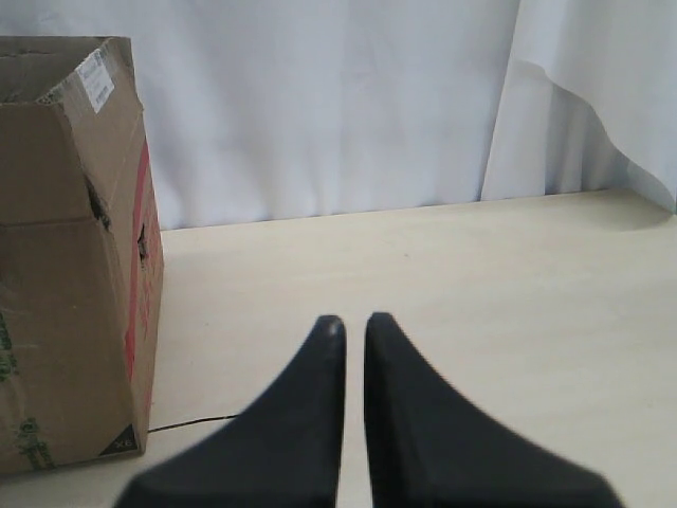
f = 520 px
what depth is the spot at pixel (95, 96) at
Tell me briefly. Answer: Maybe 34.8 cm.
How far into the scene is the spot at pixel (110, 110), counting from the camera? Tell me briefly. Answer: Somewhere near 37.8 cm.
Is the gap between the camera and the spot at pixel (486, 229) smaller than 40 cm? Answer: no
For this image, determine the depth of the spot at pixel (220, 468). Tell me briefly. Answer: Looks like 5.7 cm.
